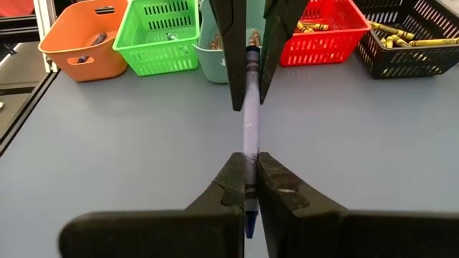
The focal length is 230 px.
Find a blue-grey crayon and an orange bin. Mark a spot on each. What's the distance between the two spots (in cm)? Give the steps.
Blue-grey crayon: at (251, 107), depth ≈ 10.7 cm
Orange bin: at (91, 17), depth ≈ 40.1 cm
Difference in the image plane ≈ 30.9 cm
Depth difference = 40.1 - 10.7 = 29.4 cm
Distance = sqrt(difference in the image plane^2 + depth difference^2) = sqrt(30.9^2 + 29.4^2) = 42.7 cm
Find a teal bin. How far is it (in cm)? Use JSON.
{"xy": [211, 56], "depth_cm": 28.0}
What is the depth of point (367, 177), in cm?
21.7
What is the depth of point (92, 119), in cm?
29.8
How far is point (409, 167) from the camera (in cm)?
22.0
